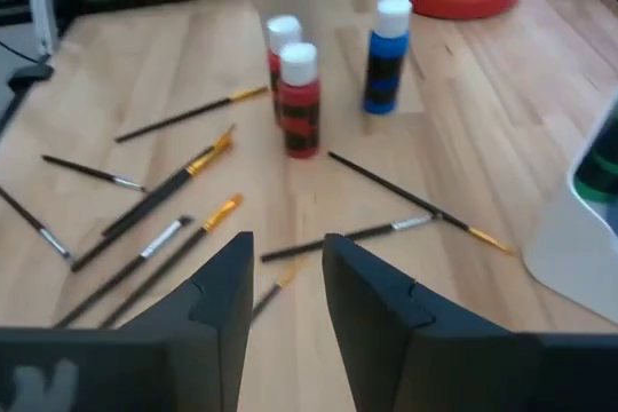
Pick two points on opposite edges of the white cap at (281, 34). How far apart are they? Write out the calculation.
Physical size ≈ 2.8 cm
Opposite edges: (267, 35), (302, 33)
Size in the image = √((302 - 267)² + (35 - 33)²) = 35 px
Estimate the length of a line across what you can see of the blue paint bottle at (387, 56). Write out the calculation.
Physical size ≈ 2.8 cm
Opposite edges: (369, 55), (402, 58)
Size in the image = √((402 - 369)² + (58 - 55)²) = 33 px
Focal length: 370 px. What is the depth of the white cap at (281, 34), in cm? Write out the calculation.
Distance = focal length × physical size / size in the image = 370 × 2.8 / 35 = 29.6 cm
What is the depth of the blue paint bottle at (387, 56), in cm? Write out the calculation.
Distance = focal length × physical size / size in the image = 370 × 2.8 / 33 = 31.4 cm
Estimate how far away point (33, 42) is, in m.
0.61
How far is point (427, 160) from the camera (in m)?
0.32
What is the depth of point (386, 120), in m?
0.36
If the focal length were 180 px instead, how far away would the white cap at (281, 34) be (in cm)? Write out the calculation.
Distance = focal length × physical size / size in the image = 180 × 2.8 / 35 = 14.4 cm
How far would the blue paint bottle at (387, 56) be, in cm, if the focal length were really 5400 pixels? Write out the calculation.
Distance = focal length × physical size / size in the image = 5400 × 2.8 / 33 = 458.2 cm
